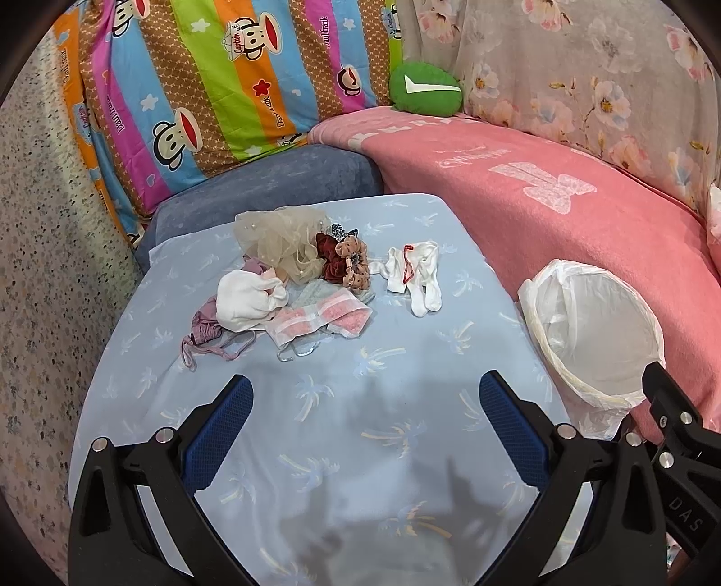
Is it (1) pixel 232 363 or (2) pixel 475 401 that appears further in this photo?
(1) pixel 232 363

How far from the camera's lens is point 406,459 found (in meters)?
0.211

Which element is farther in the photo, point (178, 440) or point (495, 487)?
point (495, 487)

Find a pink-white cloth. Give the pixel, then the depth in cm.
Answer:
(320,316), 31.0 cm

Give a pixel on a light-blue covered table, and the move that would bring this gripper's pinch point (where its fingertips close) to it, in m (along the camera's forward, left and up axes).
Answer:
[361,451], offset (0.089, 0.005, -0.105)

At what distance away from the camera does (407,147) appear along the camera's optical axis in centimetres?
68.1

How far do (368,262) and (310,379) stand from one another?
198mm

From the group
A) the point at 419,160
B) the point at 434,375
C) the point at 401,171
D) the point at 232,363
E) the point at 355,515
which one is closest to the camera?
the point at 355,515

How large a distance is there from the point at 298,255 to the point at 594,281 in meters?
0.464

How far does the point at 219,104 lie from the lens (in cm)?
68.9

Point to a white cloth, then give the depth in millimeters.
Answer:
(246,300), 308 millimeters

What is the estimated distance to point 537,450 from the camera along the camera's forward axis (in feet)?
0.192

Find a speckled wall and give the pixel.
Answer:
(41, 271)

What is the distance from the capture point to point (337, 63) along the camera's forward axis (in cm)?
83.0

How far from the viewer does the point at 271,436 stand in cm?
23.3

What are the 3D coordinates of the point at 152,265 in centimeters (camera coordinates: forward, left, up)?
(49.9, 49.6, 6.8)

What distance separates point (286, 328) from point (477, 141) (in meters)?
0.810

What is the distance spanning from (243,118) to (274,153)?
21.9 centimetres

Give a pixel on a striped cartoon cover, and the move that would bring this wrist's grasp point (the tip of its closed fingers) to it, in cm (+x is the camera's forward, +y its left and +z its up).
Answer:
(216,81), offset (48.7, 50.2, 74.8)

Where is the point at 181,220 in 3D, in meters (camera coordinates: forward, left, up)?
(0.622, 0.511, 0.205)

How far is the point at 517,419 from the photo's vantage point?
0.073m

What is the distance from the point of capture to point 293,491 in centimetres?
19.3
